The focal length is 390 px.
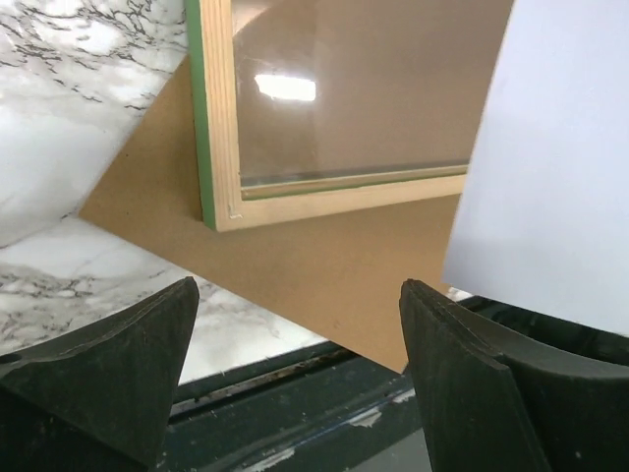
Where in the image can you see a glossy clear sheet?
(344,98)

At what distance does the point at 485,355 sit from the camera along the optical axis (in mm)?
77

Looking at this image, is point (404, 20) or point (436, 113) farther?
point (436, 113)

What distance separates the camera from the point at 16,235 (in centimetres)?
17.2

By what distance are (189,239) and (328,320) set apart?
5.04 inches

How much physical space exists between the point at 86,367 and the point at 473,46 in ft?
1.096

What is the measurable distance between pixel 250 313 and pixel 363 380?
0.146 metres

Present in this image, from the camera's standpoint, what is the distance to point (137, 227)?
0.651 feet

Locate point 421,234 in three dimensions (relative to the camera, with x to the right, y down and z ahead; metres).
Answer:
(0.089, -0.005, 0.330)

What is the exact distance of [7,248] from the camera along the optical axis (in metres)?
0.171

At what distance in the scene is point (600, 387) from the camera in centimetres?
4.6

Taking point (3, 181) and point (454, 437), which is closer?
point (454, 437)

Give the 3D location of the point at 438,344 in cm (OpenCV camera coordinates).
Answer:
(3.3, 2.8, 10.4)

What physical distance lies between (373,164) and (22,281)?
8.58 inches

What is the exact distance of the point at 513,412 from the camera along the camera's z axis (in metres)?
0.066

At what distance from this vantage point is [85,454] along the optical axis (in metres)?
0.076

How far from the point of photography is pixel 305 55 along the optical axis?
227 mm
